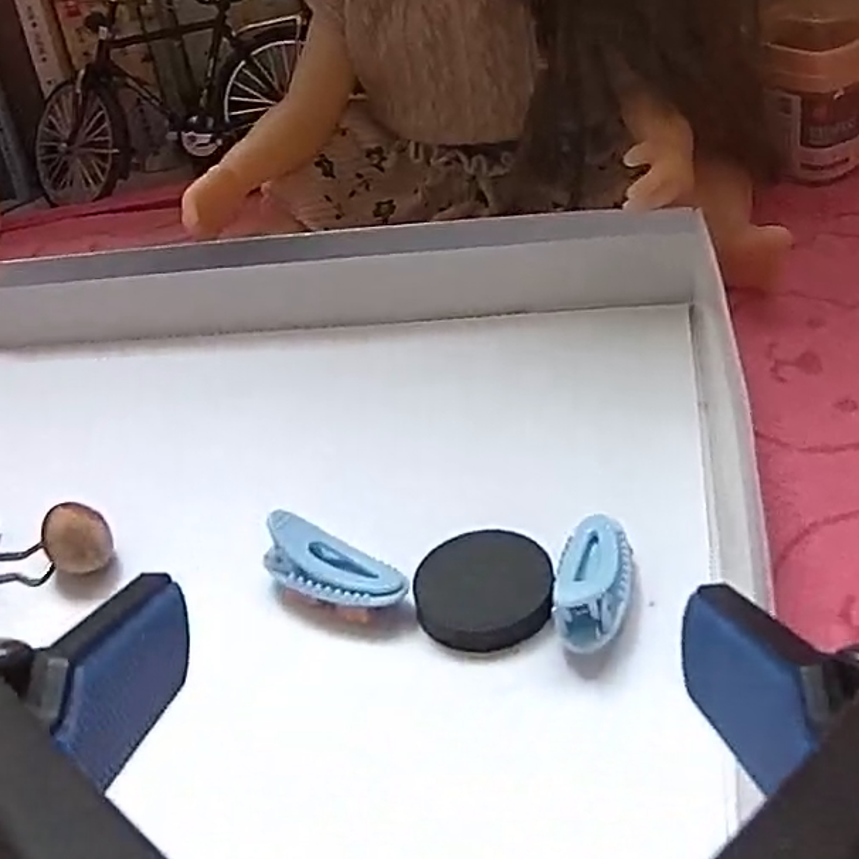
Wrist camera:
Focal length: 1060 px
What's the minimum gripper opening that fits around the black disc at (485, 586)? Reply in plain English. It's about 32 millimetres across.
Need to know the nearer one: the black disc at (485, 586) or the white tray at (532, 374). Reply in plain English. The black disc, by the look of it.
